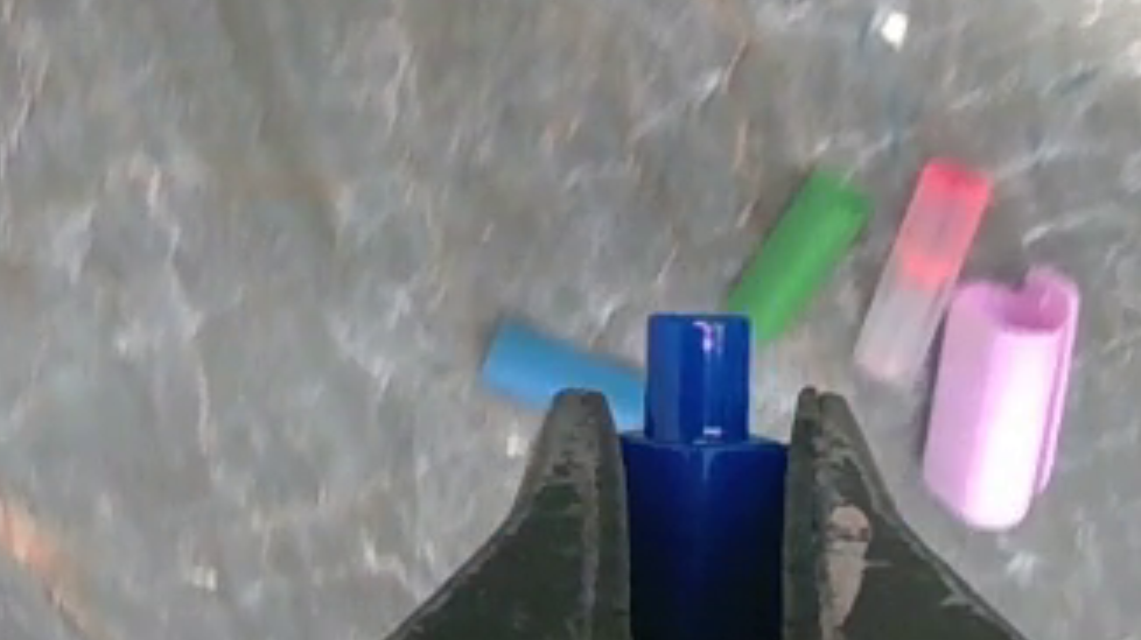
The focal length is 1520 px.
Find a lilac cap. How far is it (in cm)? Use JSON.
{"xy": [1006, 340], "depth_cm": 25.7}
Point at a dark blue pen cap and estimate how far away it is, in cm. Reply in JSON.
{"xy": [698, 347], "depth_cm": 13.0}
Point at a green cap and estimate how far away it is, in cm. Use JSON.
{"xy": [820, 225], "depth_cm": 26.5}
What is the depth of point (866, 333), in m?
0.27
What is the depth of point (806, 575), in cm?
9.7
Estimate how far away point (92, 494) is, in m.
0.30
